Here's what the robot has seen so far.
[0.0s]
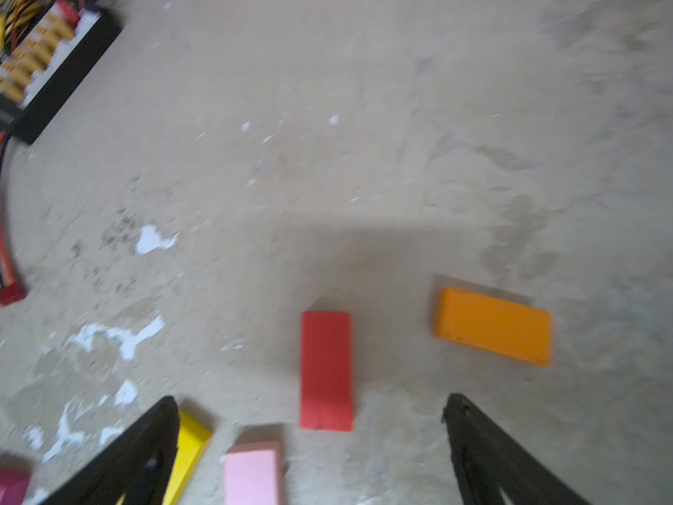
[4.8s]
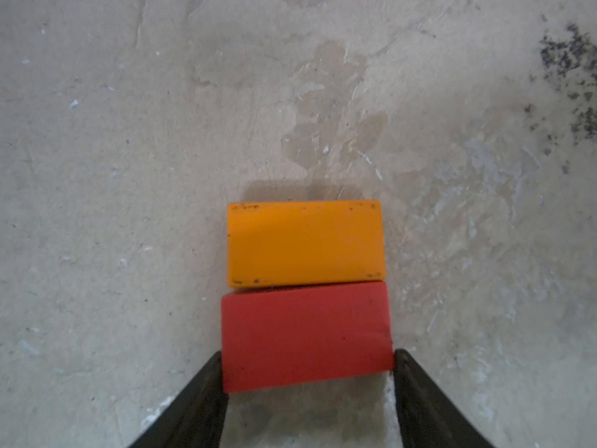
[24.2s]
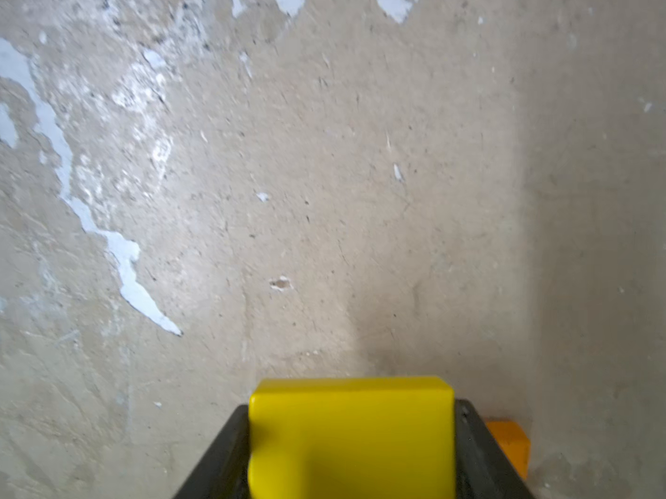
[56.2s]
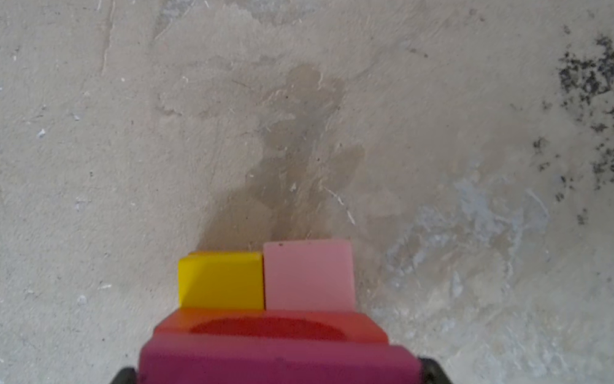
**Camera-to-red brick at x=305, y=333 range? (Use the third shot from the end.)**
~8.7 cm.

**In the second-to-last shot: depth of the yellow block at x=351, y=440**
~8.8 cm.

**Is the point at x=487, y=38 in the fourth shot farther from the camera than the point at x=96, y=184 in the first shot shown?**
Nope.

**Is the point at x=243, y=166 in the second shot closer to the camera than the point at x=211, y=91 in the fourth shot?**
Yep.

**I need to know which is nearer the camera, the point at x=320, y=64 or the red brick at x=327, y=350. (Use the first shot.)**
The red brick at x=327, y=350.

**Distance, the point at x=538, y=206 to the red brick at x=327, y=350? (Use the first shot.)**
~16.7 cm.

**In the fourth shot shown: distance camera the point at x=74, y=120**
~16.3 cm.

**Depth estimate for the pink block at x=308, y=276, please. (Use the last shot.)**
~13.8 cm.

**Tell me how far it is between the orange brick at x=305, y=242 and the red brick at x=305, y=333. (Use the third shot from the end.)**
~3.0 cm.

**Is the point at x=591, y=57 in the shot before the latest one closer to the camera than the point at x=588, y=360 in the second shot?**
Nope.

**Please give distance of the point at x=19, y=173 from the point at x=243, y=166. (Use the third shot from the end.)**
~8.9 cm.

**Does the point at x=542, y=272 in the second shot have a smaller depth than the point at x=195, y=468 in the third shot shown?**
Nope.

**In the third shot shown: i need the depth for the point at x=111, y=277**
~14.8 cm.

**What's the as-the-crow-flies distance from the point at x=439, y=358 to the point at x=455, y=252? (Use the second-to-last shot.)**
~5.0 cm.

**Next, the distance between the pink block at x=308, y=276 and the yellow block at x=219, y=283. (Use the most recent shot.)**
~2.9 cm.

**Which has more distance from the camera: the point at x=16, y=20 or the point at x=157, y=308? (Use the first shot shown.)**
The point at x=16, y=20.

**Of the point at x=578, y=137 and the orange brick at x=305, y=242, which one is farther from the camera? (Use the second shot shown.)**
The point at x=578, y=137.

